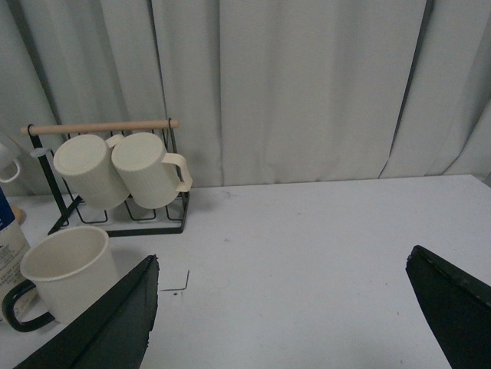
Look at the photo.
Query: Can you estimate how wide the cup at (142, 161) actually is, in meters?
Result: 0.082 m
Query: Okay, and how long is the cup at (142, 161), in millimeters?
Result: 117 mm
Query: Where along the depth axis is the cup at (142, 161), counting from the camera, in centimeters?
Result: 42.1 cm
